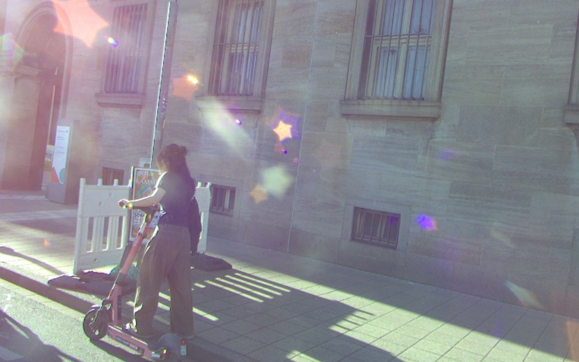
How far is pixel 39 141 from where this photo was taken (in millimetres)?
15234

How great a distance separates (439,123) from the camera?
22.8 ft

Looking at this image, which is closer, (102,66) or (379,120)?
(379,120)

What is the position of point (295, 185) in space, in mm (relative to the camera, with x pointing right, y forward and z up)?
(113, 8427, -78)

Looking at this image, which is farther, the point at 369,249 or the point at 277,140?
the point at 277,140

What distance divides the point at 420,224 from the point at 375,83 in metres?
2.43

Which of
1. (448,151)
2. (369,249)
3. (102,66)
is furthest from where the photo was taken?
(102,66)

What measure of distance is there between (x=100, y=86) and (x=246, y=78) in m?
4.46

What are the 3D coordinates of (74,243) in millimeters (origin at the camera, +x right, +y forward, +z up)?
(-3361, 7957, -946)

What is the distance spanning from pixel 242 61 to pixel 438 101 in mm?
4021

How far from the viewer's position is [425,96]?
24.5 ft

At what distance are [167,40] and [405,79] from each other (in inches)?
137

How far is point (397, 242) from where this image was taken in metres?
7.38

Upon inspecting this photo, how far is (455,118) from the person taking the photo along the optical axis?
681 cm

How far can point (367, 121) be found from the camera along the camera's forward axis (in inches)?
302

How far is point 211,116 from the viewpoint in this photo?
382 inches

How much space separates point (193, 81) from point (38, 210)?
438cm

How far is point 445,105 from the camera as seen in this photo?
22.7ft

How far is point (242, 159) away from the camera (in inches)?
361

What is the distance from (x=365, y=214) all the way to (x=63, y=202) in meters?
7.58

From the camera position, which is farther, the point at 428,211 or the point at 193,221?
the point at 428,211

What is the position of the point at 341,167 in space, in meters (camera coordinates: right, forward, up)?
(0.86, 7.90, 0.21)

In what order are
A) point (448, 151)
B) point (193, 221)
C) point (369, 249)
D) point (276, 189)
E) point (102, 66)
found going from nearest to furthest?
point (193, 221)
point (448, 151)
point (369, 249)
point (276, 189)
point (102, 66)
